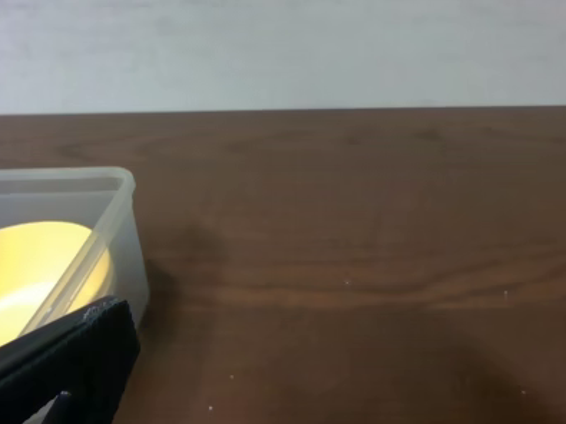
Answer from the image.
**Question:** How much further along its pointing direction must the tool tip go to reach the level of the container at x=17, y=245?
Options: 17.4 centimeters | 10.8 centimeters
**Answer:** 17.4 centimeters

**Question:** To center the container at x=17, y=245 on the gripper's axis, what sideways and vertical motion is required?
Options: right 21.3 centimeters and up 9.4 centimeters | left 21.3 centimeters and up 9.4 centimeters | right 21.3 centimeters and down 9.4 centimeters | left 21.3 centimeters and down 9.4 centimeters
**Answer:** left 21.3 centimeters and down 9.4 centimeters

